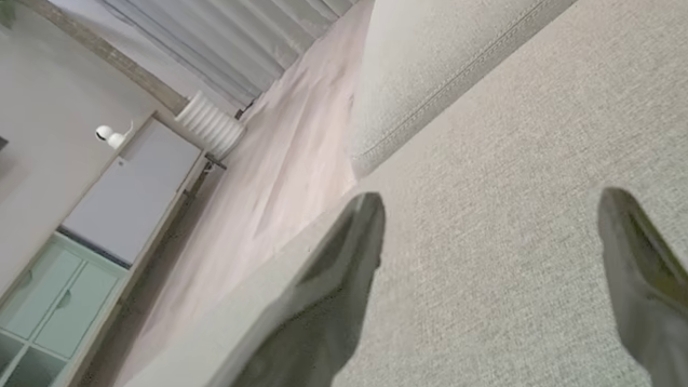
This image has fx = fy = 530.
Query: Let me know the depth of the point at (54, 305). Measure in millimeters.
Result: roughly 2292 mm
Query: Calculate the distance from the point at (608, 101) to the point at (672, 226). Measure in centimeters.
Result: roughly 8.8 cm
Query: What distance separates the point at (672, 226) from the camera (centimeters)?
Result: roughly 16.4 cm
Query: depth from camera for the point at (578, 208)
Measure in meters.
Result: roughly 0.206 m
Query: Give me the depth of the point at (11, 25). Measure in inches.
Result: roughly 132.2 in
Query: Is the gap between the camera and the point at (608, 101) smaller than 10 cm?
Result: no
